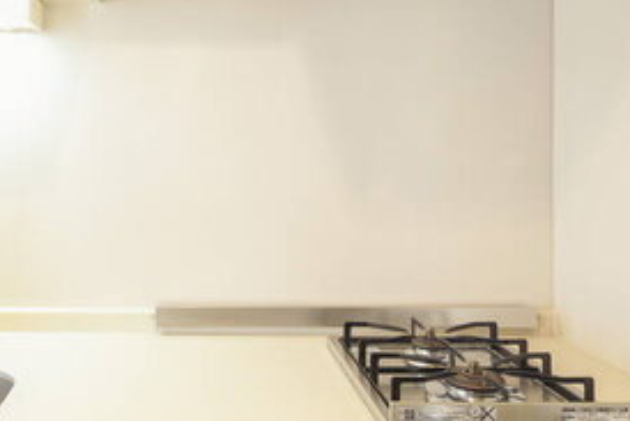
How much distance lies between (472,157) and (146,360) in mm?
782

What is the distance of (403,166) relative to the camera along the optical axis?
1.71m

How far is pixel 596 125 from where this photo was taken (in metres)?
1.57

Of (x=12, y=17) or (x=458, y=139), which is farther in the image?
(x=458, y=139)

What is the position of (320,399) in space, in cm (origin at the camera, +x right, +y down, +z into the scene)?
(0, 29, 130)

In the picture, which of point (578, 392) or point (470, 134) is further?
point (470, 134)

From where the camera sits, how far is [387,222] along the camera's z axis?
1.72 m

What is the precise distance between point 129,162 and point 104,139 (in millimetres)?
71

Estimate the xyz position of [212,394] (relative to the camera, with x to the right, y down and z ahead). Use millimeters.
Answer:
(-165, 290, 1297)

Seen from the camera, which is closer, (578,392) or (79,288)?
(578,392)

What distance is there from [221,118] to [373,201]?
36cm

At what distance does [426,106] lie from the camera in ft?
5.59

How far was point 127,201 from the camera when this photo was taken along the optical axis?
1632mm

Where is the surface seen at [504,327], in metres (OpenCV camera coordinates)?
(0.38, 0.23, 1.75)

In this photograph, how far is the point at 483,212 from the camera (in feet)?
5.72

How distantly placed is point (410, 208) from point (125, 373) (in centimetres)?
68

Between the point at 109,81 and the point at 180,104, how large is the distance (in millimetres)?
155

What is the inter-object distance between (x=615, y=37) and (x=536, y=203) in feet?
1.31

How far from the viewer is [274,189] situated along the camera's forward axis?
1676mm

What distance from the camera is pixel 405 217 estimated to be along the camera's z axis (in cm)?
172

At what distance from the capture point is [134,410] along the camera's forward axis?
47.5 inches
